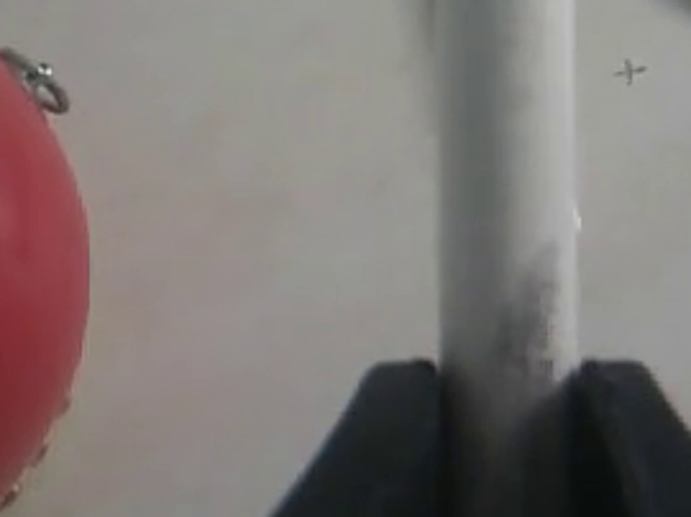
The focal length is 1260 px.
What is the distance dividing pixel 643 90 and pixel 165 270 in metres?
0.144

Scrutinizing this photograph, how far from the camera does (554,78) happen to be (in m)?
0.117

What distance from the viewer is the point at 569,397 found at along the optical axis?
11.5cm

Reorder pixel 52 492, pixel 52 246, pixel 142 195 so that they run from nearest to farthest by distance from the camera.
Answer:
pixel 52 246
pixel 52 492
pixel 142 195

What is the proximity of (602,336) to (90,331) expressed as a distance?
0.432 ft

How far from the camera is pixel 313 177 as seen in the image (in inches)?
13.80

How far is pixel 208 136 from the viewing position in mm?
357

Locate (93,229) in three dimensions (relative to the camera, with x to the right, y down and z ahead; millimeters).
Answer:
(-66, -8, 347)

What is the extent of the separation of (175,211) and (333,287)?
0.160 feet

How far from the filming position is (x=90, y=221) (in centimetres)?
34.8

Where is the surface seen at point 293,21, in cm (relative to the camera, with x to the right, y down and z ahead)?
(-1.6, -7.0, 37.1)

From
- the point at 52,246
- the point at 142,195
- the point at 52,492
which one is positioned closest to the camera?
the point at 52,246

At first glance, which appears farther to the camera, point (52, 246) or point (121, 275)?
point (121, 275)

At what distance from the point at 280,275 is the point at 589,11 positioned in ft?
0.402

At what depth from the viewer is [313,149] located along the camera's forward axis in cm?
35.4

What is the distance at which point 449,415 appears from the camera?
0.389 feet

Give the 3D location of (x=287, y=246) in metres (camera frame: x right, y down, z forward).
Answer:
(-0.015, -0.003, 0.343)

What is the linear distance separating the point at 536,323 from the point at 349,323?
0.217 meters

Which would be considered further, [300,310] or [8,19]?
[8,19]

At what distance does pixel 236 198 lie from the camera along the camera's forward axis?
349 mm

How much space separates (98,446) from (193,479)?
25 mm

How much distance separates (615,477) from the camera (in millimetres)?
94

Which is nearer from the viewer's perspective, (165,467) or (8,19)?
(165,467)
